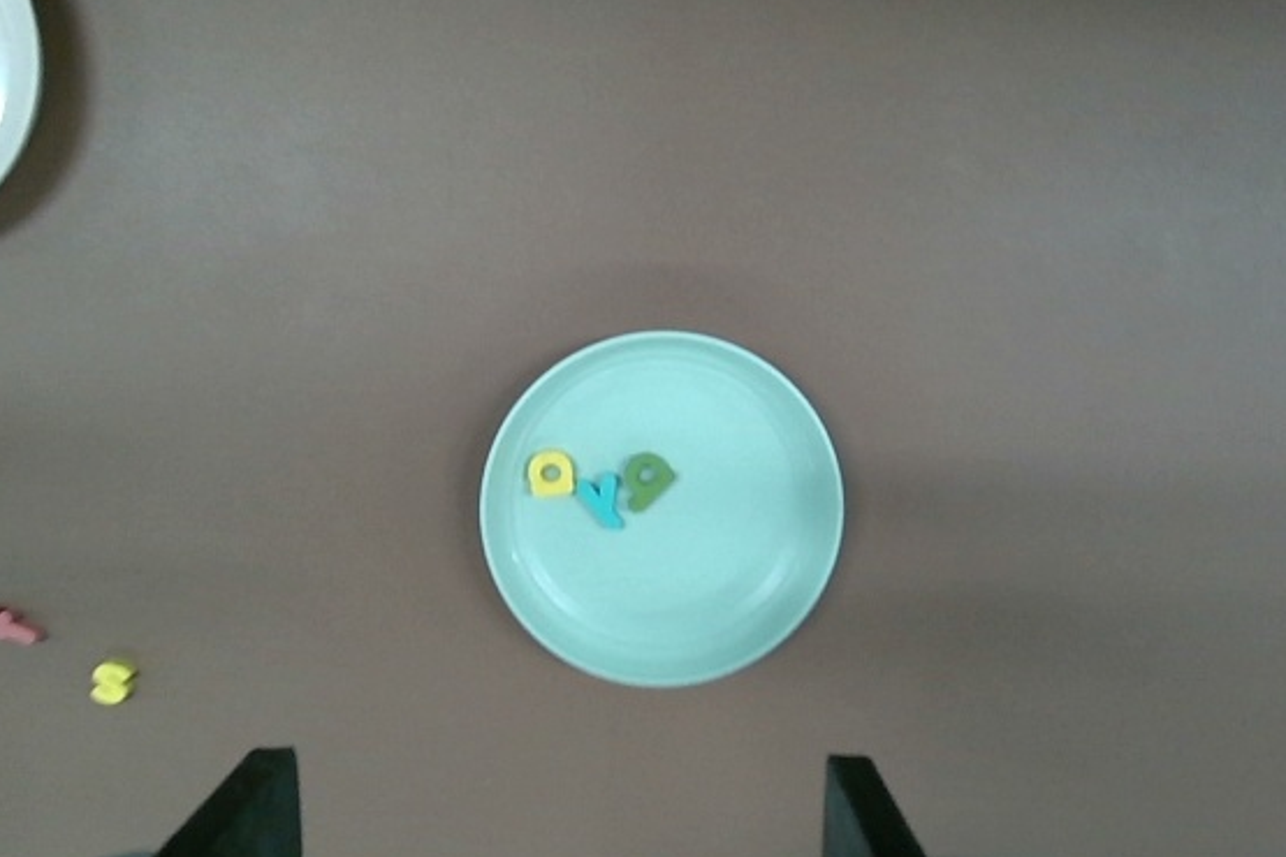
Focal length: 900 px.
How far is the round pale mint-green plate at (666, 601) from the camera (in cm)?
50.0
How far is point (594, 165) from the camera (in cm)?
48.6
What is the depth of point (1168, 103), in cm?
48.3
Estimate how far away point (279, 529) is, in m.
0.518
